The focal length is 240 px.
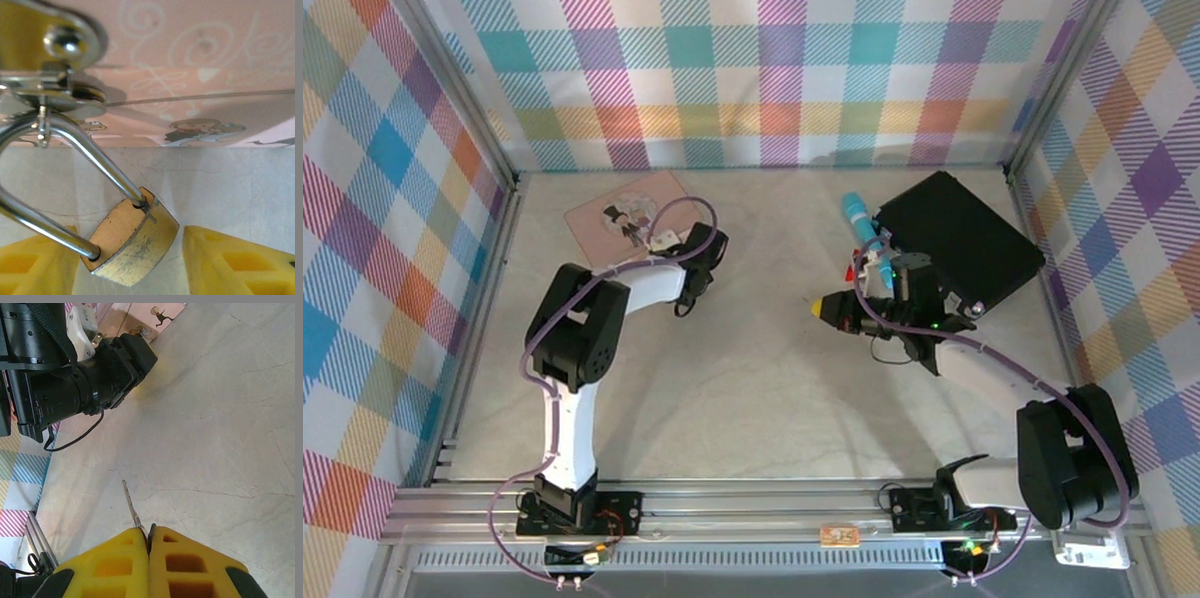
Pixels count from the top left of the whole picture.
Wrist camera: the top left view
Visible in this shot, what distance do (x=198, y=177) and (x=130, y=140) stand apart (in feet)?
0.116

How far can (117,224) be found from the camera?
8.7 centimetres

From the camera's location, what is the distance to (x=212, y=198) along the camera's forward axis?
0.345ft

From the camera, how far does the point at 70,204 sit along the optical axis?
96mm

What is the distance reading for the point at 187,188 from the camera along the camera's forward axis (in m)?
0.104

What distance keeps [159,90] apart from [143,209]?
1.87 inches

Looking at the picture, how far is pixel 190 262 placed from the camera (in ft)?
0.285

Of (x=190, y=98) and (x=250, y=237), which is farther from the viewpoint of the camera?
(x=250, y=237)

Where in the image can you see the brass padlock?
(130, 240)

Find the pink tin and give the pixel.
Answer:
[211, 67]

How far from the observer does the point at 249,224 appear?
0.105 metres

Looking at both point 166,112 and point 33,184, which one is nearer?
point 166,112

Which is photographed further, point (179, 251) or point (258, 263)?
point (179, 251)

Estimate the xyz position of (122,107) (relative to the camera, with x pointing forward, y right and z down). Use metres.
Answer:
(0.060, -0.006, -0.010)

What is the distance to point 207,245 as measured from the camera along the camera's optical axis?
0.075 m

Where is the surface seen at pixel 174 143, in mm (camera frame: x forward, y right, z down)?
(100, 11, -2)

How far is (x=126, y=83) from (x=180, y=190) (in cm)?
6.7

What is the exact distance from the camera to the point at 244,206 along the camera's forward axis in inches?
4.20
